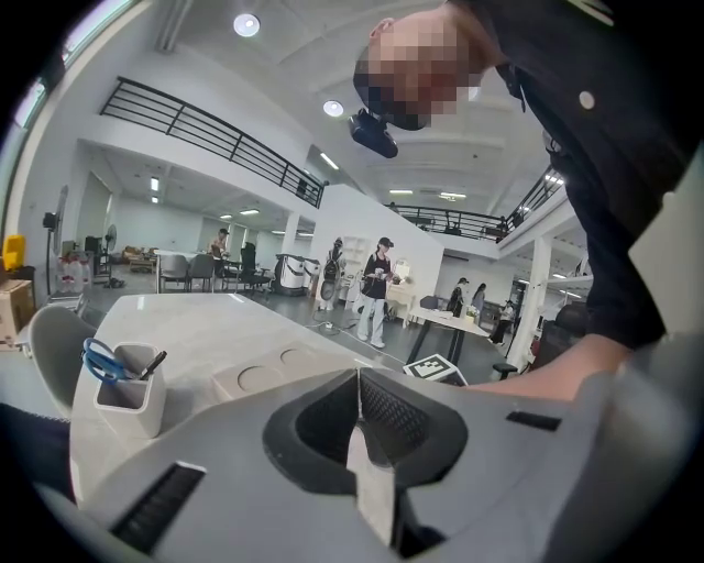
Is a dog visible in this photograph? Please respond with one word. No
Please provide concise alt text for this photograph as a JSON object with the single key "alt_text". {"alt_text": "Fisheye view from a gripper over a pale table with a white pen holder, as a person in dark clothing leans in and others stand in a large indoor space behind."}
Can you tell how far the box seen at column 264, row 378 is from the camera, in centimetres? 28 centimeters
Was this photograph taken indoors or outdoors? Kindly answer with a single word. Indoors
